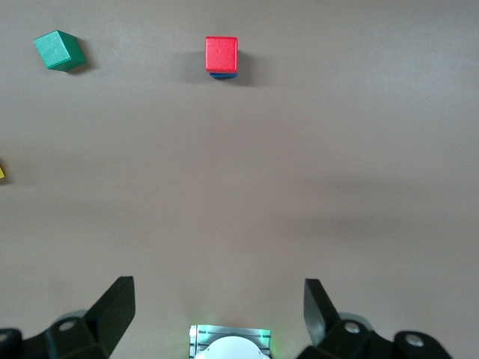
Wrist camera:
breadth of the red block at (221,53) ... 2 in
